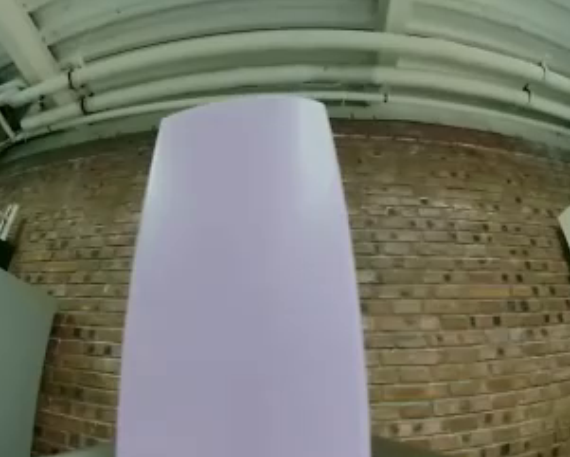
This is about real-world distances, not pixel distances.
How far apart, point to point, are the point at (421, 376) and the point at (88, 391)? Reply in plain English. A straight line from the point at (421, 376) to the point at (88, 391) would be 1202 mm long.
How far apart, point to point, are the point at (411, 380) and the point at (504, 135)? Reply in plain English. A straight line from the point at (411, 380) to the point at (504, 135) would be 1616 mm long.
How far apart, point to point, are the point at (21, 169) and the point at (103, 255)? Reply in plain English. A straight line from the point at (21, 169) to the point at (103, 255) would be 1145 mm long.
Depth ordering question: the point at (411, 380) in front of the point at (21, 169) relative to the camera? (Y/N) Y
Is the point at (400, 82) nearer to the point the photo was taken from than the point at (504, 135)? (Y/N) Y
